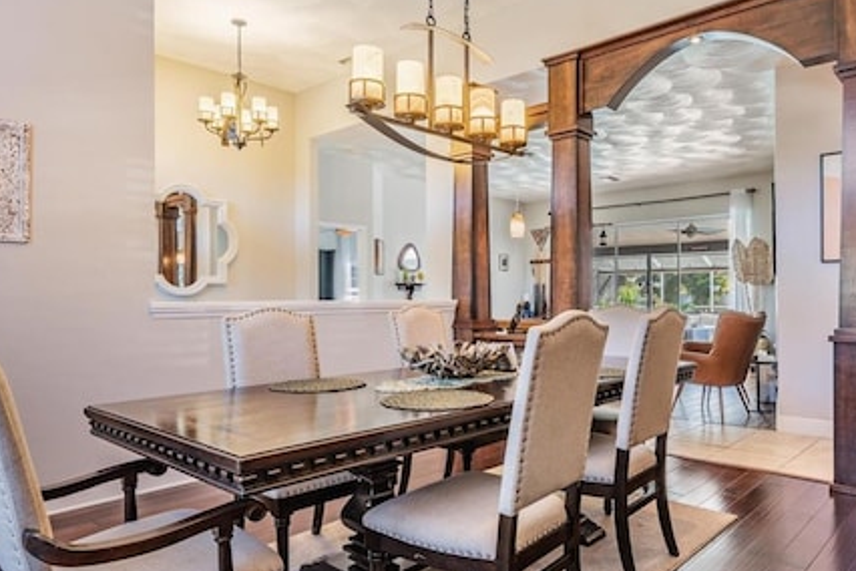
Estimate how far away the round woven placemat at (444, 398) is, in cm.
213.1
